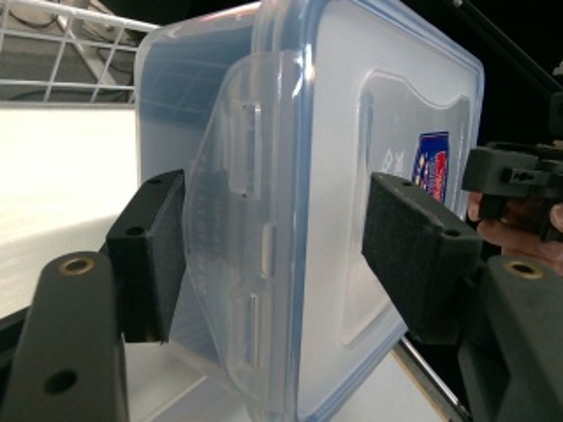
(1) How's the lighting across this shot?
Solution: It's uneven, with a bright pale surface on the left and a very dark background at upper right.
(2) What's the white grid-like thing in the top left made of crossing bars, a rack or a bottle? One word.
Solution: Rack
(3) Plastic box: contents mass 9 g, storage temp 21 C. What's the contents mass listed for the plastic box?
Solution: The contents mass is listed as 9 g.
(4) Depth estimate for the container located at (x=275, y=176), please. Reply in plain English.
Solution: I'd estimate 9.8 cm.
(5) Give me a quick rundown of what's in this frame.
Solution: A clear plastic container with a clip-on lid is tilted on its side between two black gripper fingers. A hand is partly visible at the right edge, near another black part. There's a white wire grid at the upper left and a pale surface below it.
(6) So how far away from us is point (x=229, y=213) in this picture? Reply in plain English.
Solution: 10.9 cm or so.
